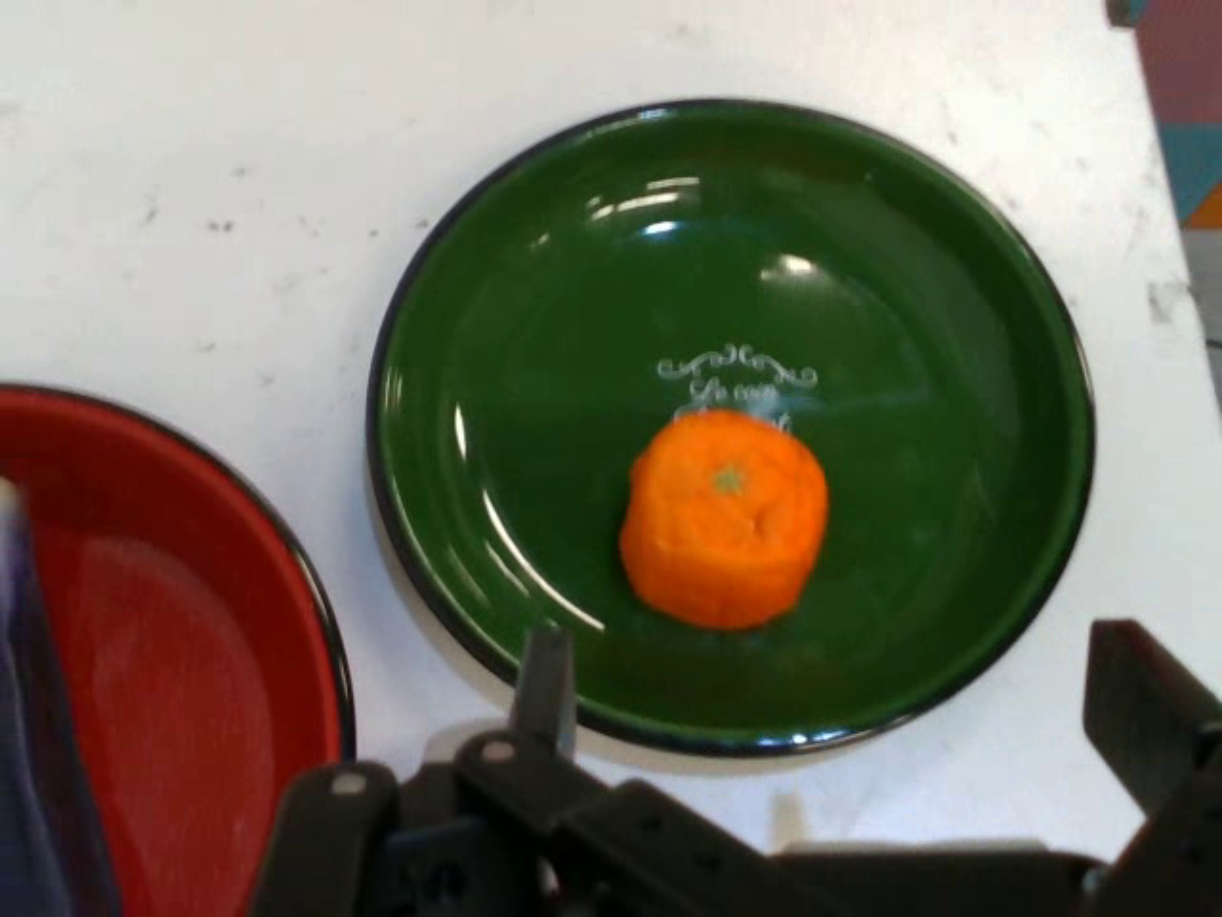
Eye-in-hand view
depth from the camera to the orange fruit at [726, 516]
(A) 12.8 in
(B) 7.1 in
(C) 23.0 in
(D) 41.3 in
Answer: A
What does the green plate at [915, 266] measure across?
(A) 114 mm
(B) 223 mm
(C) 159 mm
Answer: B
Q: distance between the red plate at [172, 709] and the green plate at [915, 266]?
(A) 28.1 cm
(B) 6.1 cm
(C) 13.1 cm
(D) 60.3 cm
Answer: A
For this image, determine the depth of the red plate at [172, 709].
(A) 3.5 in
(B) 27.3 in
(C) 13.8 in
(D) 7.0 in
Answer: C
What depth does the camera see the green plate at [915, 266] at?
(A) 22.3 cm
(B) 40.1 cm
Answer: B
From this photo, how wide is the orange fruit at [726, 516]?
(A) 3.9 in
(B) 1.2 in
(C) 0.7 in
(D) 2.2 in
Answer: D
